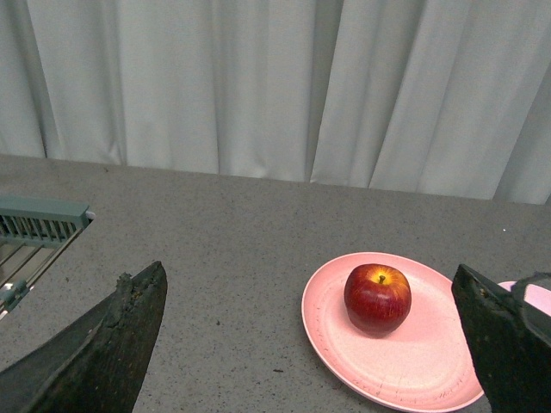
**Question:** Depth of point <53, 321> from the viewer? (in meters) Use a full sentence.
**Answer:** From the viewpoint of this photo, point <53, 321> is 0.416 meters away.

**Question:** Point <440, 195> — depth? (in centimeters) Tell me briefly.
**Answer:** In camera coordinates, point <440, 195> has a depth of 74.1 centimeters.

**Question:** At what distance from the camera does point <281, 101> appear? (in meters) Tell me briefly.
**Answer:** Looking through the camera, point <281, 101> is about 0.660 meters away.

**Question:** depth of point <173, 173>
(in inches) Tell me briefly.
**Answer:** The distance from the camera to point <173, 173> is 29.4 inches.

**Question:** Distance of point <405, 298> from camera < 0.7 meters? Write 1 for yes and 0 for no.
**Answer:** 1

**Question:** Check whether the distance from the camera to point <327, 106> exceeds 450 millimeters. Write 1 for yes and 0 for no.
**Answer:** 1

